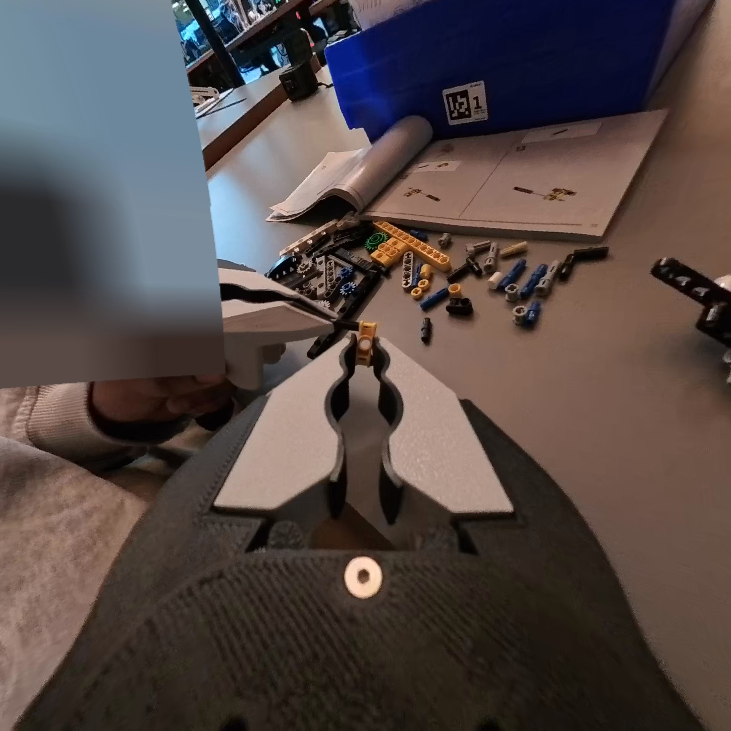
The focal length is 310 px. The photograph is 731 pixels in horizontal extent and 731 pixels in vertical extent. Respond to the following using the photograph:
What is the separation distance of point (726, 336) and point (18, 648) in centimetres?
30.4

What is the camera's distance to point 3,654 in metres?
0.119

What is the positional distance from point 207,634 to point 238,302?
0.449ft

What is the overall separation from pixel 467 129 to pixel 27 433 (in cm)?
43.5

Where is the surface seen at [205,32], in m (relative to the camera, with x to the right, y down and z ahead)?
(-0.639, -1.327, 1.224)

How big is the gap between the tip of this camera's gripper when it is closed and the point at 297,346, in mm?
102

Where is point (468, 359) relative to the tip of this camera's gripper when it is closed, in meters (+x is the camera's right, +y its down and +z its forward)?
(0.058, 0.011, 0.020)

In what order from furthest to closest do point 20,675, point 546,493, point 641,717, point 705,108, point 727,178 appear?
1. point 705,108
2. point 727,178
3. point 20,675
4. point 546,493
5. point 641,717

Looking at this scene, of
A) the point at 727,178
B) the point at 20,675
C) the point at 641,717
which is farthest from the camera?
the point at 727,178

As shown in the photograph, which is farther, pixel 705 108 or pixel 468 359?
pixel 705 108

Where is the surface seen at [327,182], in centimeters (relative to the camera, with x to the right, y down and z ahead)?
(-4.4, -21.7, 36.3)

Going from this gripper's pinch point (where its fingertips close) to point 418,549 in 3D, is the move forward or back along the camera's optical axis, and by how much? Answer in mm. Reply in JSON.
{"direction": "back", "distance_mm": 96}

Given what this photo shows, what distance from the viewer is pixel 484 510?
0.064 m

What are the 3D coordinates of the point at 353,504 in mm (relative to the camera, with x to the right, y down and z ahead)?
(-6, 70, 155)

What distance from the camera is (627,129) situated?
213 millimetres

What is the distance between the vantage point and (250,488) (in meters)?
0.068

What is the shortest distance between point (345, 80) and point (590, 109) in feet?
0.767

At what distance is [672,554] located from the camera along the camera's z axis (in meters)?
0.103

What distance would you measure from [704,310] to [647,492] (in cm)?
7.6

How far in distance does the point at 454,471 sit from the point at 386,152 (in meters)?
0.317

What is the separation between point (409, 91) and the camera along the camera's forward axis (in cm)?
29.5

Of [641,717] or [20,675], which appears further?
[20,675]

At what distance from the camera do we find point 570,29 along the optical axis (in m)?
0.201

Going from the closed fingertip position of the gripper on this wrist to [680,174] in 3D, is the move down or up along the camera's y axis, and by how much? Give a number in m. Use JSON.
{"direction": "up", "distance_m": 0.099}

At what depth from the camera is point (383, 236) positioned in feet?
0.852

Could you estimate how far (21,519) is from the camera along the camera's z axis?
156 mm
